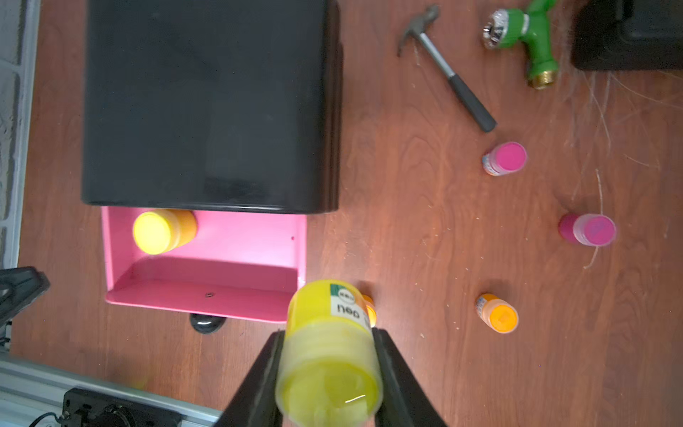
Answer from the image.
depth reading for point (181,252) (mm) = 227
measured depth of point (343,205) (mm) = 337
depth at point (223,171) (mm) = 160
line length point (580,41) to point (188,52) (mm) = 423
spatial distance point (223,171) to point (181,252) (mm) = 114
